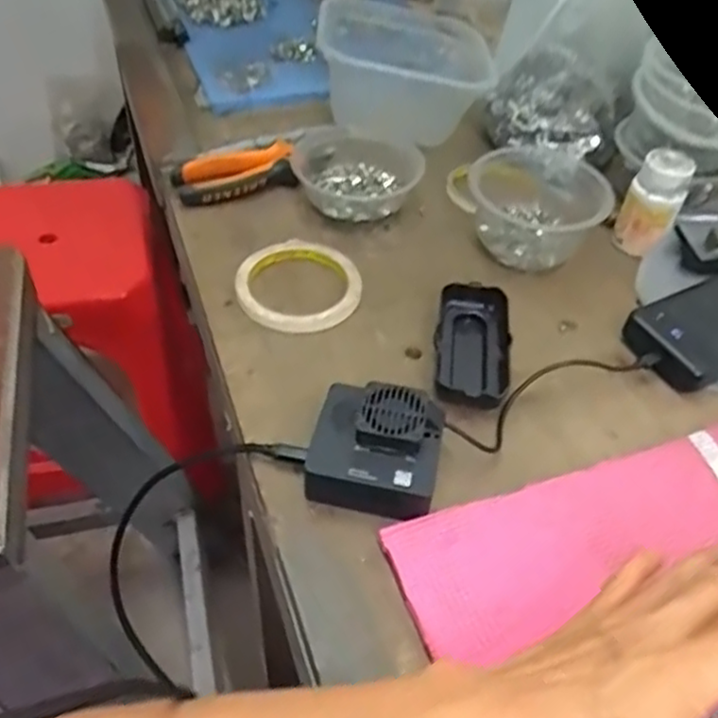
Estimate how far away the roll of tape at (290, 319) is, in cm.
55.9
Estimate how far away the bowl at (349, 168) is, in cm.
63.7
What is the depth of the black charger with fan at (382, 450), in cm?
43.2
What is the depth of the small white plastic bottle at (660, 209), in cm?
59.4
